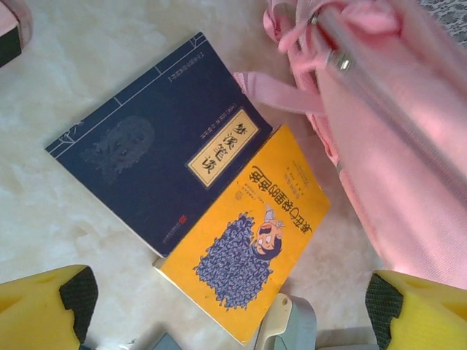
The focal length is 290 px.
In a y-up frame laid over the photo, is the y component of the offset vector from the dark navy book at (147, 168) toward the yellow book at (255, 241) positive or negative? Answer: Negative
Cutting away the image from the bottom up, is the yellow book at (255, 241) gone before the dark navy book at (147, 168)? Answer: Yes
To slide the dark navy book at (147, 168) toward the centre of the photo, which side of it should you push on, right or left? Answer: Left
